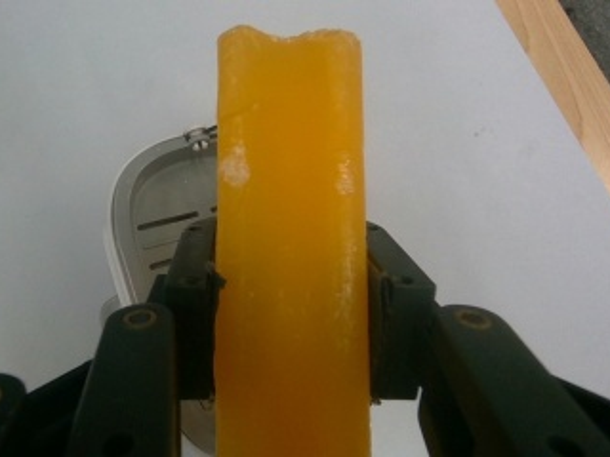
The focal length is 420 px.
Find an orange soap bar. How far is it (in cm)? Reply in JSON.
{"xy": [292, 334], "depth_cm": 8.0}
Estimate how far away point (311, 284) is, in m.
0.081
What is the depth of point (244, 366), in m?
0.081
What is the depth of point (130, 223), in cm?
15.4
